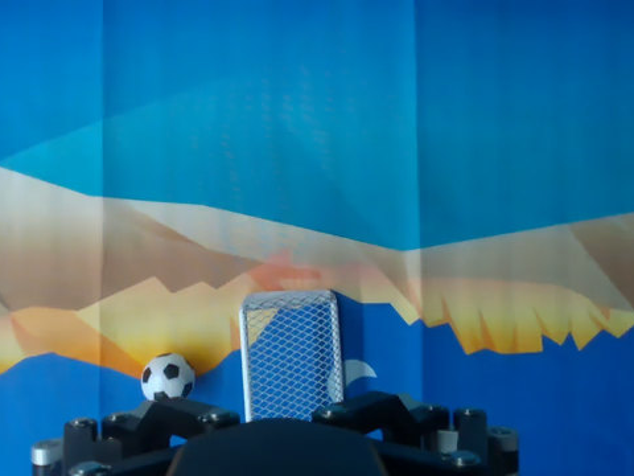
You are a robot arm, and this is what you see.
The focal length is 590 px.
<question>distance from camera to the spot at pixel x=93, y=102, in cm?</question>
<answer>around 39.8cm</answer>
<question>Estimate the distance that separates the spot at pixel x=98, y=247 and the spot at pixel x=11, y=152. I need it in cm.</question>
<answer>around 8.7cm</answer>
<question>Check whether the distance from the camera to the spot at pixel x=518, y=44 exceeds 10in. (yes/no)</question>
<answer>yes</answer>
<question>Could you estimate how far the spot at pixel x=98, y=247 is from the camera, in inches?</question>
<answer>around 15.6in</answer>
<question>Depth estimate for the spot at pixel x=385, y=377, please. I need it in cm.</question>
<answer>around 41.1cm</answer>
